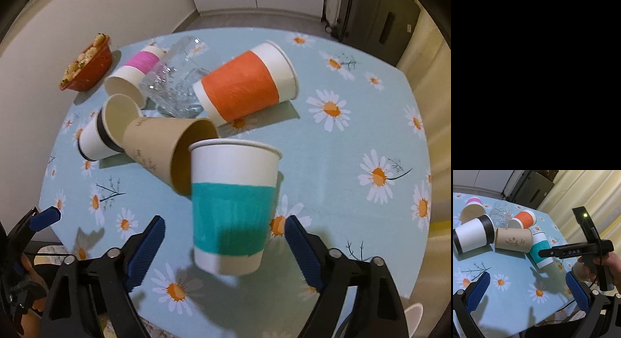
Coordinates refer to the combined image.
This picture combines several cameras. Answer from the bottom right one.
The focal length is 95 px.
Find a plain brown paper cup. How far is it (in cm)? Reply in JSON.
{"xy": [513, 240], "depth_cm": 22.3}
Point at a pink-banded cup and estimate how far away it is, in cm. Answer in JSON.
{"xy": [474, 209], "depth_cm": 19.6}
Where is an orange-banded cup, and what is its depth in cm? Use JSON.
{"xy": [524, 219], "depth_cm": 29.6}
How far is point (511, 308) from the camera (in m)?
0.165
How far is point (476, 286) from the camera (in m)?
0.077
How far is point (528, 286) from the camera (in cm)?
22.3
